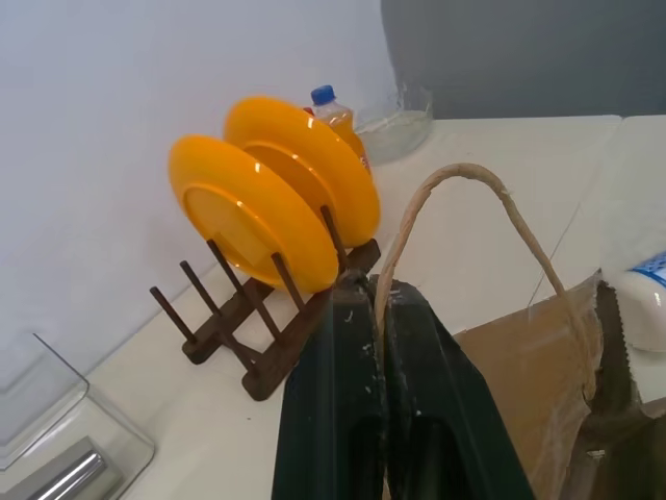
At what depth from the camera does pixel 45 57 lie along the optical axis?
0.403 metres

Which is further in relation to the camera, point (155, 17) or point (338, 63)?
point (338, 63)

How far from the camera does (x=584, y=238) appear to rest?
1.273ft

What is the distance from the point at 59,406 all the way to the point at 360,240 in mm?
356

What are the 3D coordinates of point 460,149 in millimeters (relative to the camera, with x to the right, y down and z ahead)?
(190, -155, 616)

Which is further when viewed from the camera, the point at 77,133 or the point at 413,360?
the point at 77,133

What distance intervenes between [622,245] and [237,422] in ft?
1.214

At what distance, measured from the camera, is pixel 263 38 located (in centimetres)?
57.7

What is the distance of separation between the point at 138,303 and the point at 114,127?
0.204m

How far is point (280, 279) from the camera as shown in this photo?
0.421 meters

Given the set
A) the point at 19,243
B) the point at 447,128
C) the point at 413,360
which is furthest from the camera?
the point at 447,128

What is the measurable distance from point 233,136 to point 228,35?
0.712 ft

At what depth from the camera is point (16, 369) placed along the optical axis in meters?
0.410

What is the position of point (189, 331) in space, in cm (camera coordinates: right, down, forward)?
(-14.7, 8.1, 42.3)

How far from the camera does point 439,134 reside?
0.683 meters

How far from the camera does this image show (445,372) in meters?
0.064

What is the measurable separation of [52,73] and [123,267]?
212mm

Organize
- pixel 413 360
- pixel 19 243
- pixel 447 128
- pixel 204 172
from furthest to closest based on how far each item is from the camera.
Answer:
pixel 447 128
pixel 19 243
pixel 204 172
pixel 413 360

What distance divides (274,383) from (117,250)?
25.3 centimetres

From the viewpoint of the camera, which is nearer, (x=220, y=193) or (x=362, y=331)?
(x=362, y=331)

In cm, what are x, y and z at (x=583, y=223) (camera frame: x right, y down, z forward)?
(24.6, -2.9, 40.4)

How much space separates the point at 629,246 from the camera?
1.188 ft

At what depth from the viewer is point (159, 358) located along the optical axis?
0.447m
